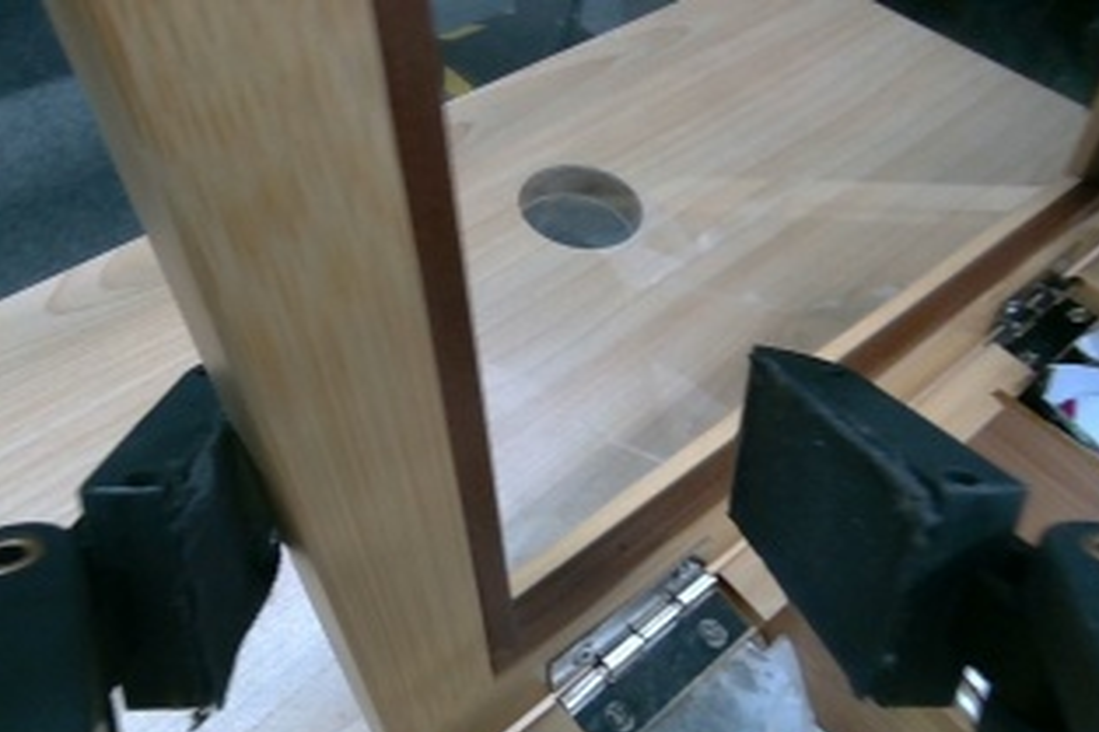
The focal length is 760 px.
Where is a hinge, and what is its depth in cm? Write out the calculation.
Pixel: (635, 660)
Edges: (616, 614), (680, 693)
Size in pixels = sqrt((680 - 616)^2 + (693 - 614)^2) = 102 px
Real size: about 1.8 cm
Distance from the camera = focal length * real size / size in pixels = 760 * 1.8 / 102 = 13.4 cm
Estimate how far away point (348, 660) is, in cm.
9.9
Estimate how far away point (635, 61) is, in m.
0.368
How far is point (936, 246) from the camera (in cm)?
30.4
